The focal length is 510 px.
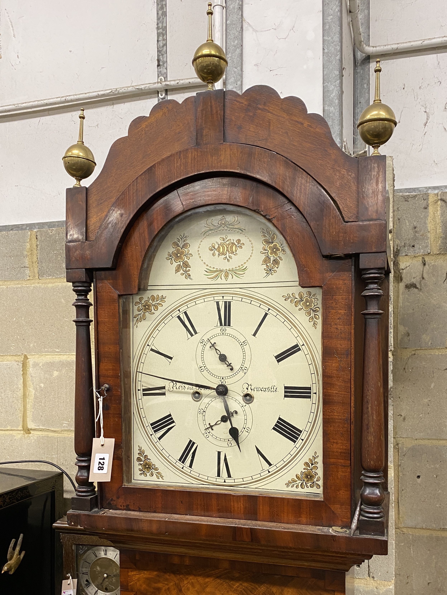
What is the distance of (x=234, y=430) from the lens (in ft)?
2.65

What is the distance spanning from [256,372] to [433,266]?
0.64m

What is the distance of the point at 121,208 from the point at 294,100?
0.32 m

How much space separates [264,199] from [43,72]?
115cm

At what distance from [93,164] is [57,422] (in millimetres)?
877

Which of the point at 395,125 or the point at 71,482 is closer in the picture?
the point at 395,125

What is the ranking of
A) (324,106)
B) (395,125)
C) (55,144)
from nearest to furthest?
(395,125)
(324,106)
(55,144)

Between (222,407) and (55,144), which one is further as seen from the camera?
(55,144)

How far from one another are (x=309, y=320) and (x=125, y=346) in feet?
1.01

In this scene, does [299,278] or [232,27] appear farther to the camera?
[232,27]

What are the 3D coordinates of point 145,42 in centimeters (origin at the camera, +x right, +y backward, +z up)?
(-23, -149, 74)

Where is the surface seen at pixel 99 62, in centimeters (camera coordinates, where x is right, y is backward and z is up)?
(-37, -153, 70)

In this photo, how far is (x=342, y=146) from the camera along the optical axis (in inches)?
43.2

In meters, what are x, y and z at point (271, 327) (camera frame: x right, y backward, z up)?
(0.08, -0.80, -0.05)

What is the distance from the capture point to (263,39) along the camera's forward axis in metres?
1.14

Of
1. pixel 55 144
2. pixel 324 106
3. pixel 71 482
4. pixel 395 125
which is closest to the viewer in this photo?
pixel 395 125

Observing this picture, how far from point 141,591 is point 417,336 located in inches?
31.7

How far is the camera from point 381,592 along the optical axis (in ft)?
3.87

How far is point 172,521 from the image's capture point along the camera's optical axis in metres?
0.78

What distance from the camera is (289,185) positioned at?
2.49ft

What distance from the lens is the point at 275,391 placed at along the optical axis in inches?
31.2

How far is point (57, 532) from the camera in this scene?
138cm

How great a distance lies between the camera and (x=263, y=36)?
114 centimetres
